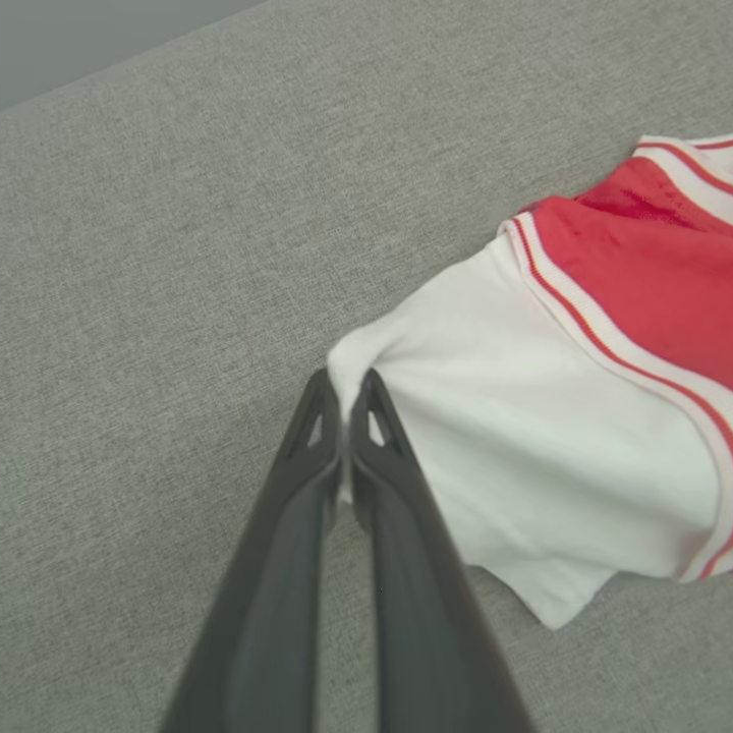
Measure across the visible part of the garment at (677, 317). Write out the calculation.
Physical size ≈ 15.6 cm
Endpoints: (645, 139), (723, 572)
Apparent size = √((723 - 645)² + (572 - 139)²) = 440 px
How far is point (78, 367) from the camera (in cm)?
18.5
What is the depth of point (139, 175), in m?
0.208
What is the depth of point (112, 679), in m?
0.158
